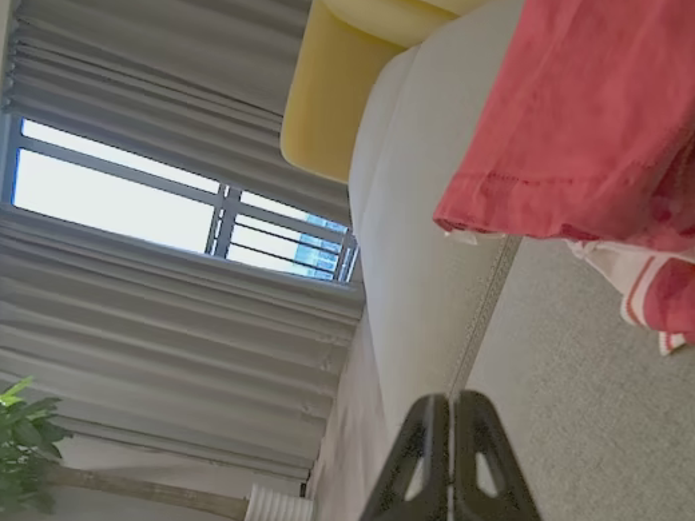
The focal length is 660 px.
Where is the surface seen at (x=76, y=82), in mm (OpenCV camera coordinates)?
(-1350, -883, 3720)

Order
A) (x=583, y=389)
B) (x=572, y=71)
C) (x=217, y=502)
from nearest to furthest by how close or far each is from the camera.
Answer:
(x=572, y=71) → (x=583, y=389) → (x=217, y=502)

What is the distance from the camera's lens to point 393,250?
973mm

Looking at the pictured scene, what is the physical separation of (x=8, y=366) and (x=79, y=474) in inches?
36.64

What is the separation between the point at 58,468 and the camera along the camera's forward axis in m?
3.528

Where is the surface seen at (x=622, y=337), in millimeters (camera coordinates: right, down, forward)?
(100, 27, 228)

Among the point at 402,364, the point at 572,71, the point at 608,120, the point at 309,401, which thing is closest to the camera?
the point at 608,120

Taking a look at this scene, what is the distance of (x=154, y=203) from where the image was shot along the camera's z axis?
13.267 ft

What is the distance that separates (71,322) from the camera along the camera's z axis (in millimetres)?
4038

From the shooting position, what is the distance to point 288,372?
4092 millimetres

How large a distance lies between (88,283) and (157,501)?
1.297 meters

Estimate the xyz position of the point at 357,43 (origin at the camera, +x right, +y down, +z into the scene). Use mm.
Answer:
(51, -833, 2730)

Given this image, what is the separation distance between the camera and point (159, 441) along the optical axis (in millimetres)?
4196

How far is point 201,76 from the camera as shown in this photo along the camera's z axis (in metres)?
3.689

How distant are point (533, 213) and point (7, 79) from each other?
13.128ft

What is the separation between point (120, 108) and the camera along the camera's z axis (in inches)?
147.52

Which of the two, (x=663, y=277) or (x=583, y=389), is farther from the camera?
(x=583, y=389)

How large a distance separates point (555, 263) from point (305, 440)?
159.17 inches

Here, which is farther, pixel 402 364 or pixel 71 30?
pixel 71 30

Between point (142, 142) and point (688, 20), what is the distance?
384.9 centimetres

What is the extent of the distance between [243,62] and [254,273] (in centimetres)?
111.9

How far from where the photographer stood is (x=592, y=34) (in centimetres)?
20.1
